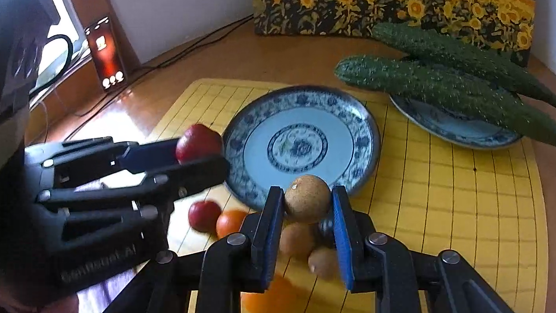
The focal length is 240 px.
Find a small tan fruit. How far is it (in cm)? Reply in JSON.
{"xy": [307, 197], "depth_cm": 10.8}
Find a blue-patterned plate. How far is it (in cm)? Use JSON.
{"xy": [457, 128], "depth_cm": 20.3}
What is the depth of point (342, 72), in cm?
23.2
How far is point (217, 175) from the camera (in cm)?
13.1
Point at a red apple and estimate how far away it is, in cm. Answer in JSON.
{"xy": [200, 141], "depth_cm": 13.3}
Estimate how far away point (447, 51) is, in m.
0.24
